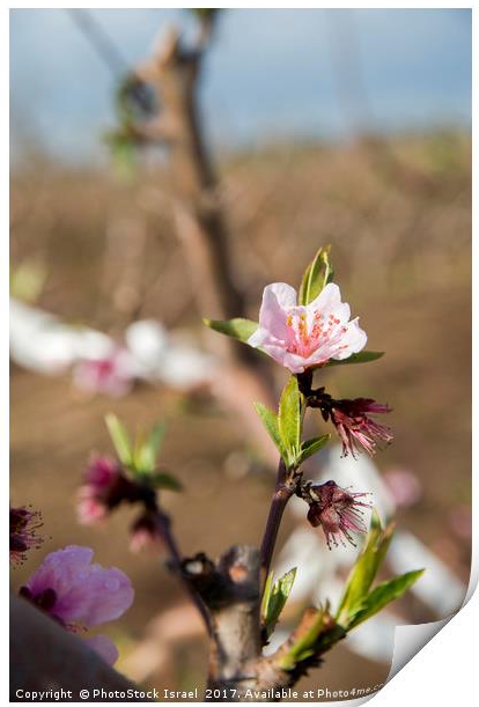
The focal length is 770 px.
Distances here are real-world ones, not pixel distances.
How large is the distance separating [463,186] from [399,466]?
45 centimetres

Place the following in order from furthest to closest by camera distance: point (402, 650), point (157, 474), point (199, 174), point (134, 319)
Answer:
point (134, 319)
point (199, 174)
point (402, 650)
point (157, 474)

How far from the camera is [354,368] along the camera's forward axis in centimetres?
154

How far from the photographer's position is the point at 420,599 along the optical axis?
874 millimetres

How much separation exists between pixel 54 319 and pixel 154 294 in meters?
0.56

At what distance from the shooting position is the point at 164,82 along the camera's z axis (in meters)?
0.73

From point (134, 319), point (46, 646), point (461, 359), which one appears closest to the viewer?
point (46, 646)

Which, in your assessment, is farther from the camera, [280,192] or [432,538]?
[280,192]

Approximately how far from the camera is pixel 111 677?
0.26 meters

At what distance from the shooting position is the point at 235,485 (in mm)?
1452

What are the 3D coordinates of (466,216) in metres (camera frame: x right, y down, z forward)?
(0.38, -0.23, 1.27)

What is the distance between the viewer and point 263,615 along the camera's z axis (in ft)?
0.89

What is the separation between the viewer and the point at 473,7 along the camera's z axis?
481 mm

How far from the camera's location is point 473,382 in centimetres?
50

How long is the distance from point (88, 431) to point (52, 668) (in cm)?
116

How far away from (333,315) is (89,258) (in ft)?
4.76

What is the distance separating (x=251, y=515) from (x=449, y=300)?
1.94ft

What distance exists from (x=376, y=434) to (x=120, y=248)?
144cm

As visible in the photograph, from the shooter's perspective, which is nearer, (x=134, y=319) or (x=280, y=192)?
(x=134, y=319)

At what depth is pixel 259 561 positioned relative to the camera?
0.26m

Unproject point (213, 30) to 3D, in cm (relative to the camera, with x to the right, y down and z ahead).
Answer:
(-2, -29, 69)

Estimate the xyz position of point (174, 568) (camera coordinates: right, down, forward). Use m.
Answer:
(-0.02, 0.08, 0.28)

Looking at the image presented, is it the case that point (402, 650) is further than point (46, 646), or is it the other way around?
point (402, 650)
